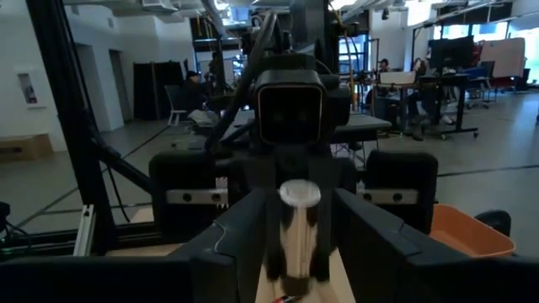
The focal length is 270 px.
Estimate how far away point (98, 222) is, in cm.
54.3
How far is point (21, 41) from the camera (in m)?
4.293
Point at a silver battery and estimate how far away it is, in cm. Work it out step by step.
Position in the image: (300, 194)
Opposite edges: (299, 179), (299, 278)
Apparent size = 278 − 179 = 99 px
True size ≈ 3.7 cm
Distance = focal length × true size / apparent size = 270 × 3.7 / 99 = 10.1 cm
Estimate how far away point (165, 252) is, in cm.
54.0
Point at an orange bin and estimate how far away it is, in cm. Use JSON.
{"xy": [459, 231], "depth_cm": 51.2}
